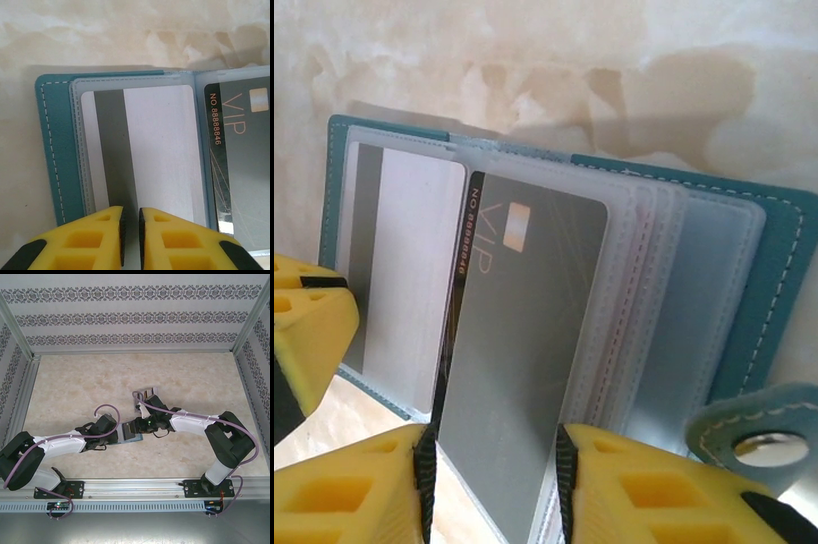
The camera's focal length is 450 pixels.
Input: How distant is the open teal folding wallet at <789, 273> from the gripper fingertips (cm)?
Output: 7.1 cm
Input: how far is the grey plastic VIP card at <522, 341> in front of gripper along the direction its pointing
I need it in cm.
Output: 2.4 cm
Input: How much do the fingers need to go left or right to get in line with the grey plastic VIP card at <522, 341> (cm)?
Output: right 0.7 cm
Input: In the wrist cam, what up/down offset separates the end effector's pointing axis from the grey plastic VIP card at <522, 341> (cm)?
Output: up 1.0 cm
